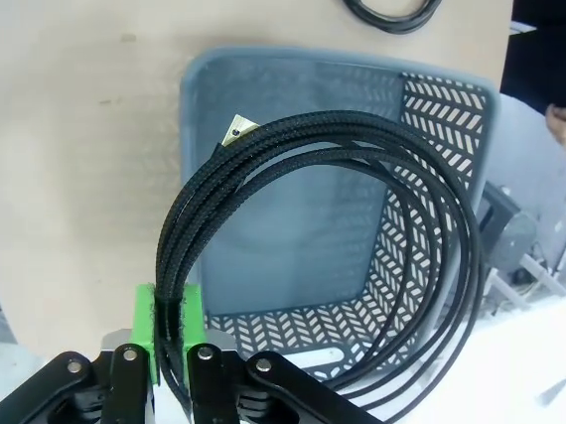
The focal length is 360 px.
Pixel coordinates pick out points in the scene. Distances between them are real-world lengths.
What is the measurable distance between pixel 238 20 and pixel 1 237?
0.33 m

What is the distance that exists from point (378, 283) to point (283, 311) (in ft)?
0.39

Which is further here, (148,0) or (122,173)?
(122,173)

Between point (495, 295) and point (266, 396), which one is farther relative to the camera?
point (495, 295)

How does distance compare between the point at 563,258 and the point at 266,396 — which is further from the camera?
the point at 563,258

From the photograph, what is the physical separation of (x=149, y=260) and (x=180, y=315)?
0.26 metres

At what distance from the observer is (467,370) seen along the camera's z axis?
65.4cm

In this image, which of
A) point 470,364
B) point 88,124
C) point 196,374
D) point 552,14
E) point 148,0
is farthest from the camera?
point 470,364

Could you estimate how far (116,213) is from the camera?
32.6cm

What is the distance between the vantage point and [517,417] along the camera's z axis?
104.8 cm

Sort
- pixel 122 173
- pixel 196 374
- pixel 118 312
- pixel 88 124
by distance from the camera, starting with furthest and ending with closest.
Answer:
pixel 118 312, pixel 122 173, pixel 88 124, pixel 196 374

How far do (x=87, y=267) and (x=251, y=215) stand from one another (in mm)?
187

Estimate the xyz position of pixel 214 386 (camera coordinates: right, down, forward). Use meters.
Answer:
(-0.017, 0.045, 0.084)

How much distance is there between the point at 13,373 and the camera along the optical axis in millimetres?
1130

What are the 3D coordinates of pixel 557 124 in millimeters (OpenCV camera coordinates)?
(501, -158, 505)

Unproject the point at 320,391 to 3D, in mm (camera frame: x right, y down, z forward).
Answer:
(10, 47, 86)

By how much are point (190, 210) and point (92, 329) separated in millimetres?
360

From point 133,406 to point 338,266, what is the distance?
36.4cm

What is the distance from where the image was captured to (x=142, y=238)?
0.34 meters

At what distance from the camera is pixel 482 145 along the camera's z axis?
249 mm

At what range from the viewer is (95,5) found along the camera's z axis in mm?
237

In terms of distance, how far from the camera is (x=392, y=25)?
296 mm

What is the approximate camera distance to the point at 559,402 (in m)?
1.17
